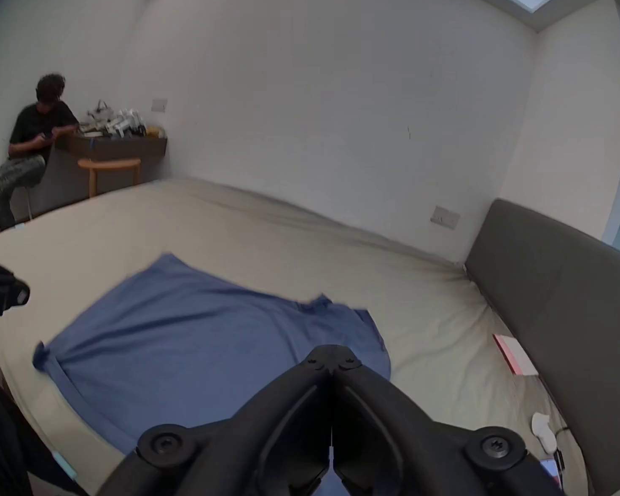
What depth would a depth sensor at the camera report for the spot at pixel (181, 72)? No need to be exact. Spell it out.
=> One hundred thirty centimetres
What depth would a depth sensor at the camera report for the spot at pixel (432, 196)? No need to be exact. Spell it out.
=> One hundred twenty-seven centimetres
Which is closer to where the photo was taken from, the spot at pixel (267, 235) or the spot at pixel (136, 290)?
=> The spot at pixel (136, 290)
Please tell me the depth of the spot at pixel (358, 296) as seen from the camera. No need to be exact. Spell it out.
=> Seventy-six centimetres
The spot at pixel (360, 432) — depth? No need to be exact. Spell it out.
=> Seven centimetres
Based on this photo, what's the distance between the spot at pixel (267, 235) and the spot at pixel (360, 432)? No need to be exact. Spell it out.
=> Ninety-seven centimetres
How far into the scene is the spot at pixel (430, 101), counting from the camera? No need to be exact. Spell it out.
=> One hundred eight centimetres
